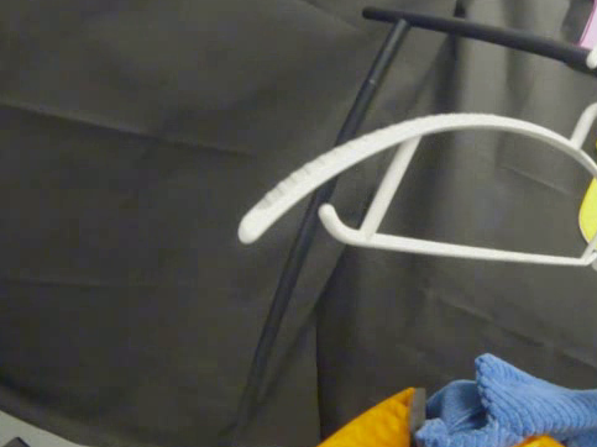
The range from the camera to the surface at x=193, y=130 is 0.719 meters.
In this image, the depth of the surface at x=357, y=361 is roughly 0.990 meters.
Between the surface at x=165, y=9 and the surface at x=445, y=72, the more distant from the lens is the surface at x=445, y=72.
The picture puts the surface at x=220, y=194 at a depth of 0.807 meters.
The surface at x=507, y=32 lies at roughly 0.244 meters from the camera.
The distance from the camera to the surface at x=326, y=68 is 0.815 meters.
